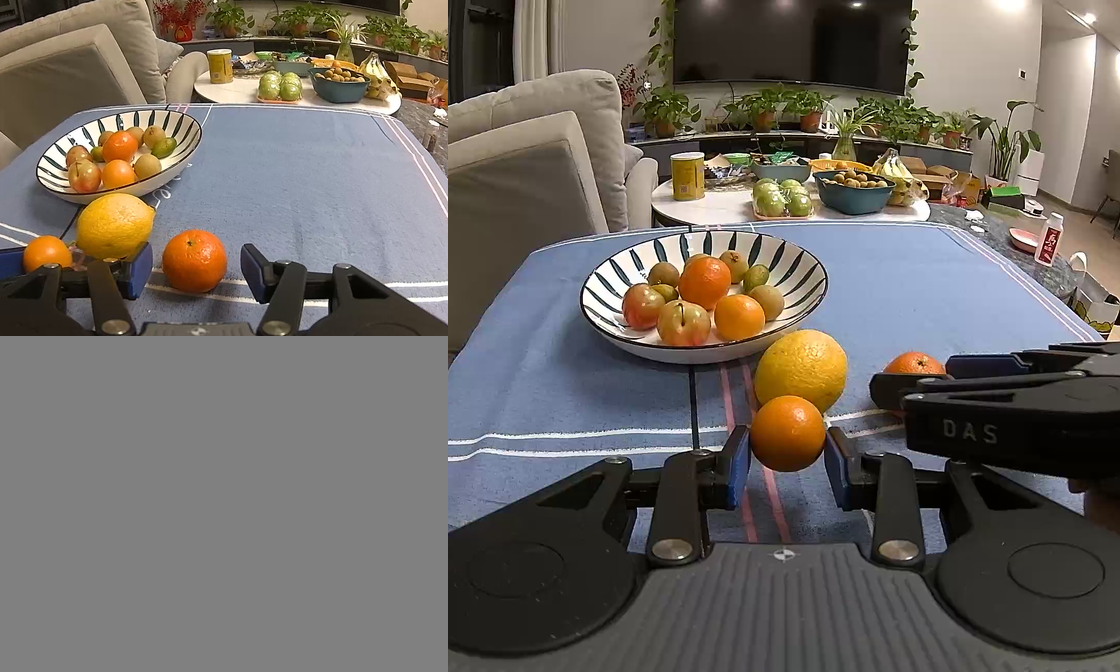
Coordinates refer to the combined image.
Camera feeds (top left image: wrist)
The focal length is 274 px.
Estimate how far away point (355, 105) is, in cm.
68.3
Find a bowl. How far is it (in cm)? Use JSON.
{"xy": [186, 133], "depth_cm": 30.7}
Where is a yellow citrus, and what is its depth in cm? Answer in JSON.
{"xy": [114, 226], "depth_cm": 17.6}
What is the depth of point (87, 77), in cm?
52.7
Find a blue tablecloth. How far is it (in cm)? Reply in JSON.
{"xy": [322, 189], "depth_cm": 23.6}
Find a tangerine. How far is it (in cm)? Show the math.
Pixel: (195, 260)
Endpoints: (161, 261), (227, 261)
Apparent size = 227 - 161 = 66 px
Real size ≈ 3.6 cm
Depth = focal length · real size / apparent size = 274 · 3.6 / 66 = 14.9 cm
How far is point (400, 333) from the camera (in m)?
0.043
